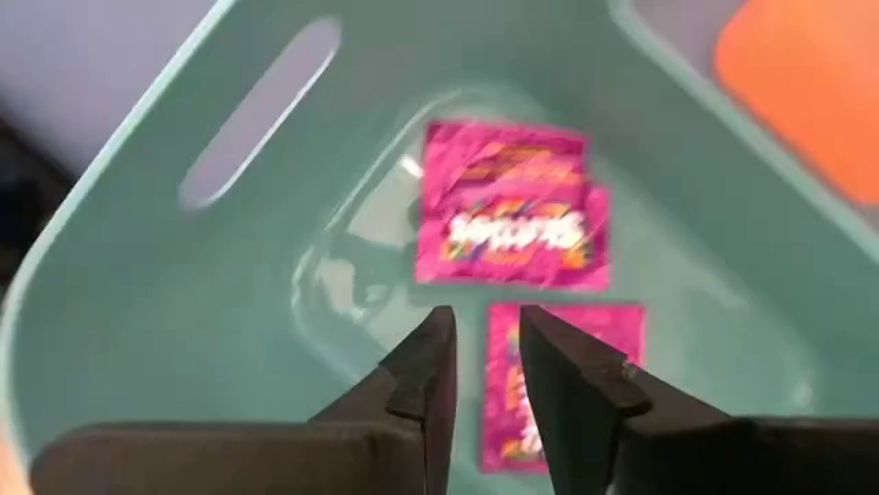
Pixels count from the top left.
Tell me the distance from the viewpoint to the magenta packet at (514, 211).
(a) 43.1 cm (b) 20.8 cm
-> b
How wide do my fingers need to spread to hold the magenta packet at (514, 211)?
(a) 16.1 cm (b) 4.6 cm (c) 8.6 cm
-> c
